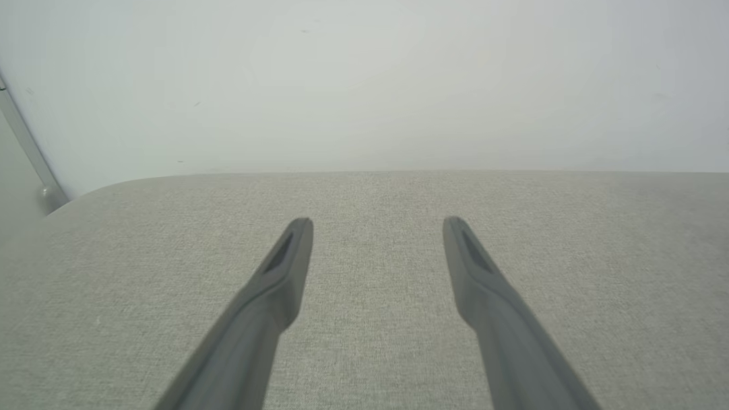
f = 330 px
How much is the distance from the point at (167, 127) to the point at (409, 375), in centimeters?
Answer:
65.7 centimeters.
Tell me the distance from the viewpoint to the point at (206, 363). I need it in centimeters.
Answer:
6.6 centimeters.
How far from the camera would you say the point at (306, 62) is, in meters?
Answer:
0.575 meters.
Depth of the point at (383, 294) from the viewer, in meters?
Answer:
0.254 meters.
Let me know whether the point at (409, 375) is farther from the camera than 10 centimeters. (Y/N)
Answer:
Y.
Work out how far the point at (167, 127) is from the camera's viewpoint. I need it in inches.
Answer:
25.8 inches.
